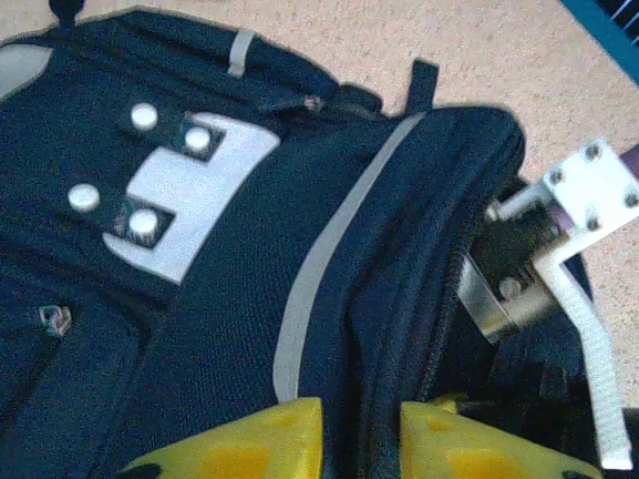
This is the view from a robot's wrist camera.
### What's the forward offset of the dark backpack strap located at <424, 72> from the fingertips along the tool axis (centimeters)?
Roughly 37.0 centimeters ahead of the tips.

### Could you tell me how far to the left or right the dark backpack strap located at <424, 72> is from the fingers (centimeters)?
Roughly 5.7 centimeters right.

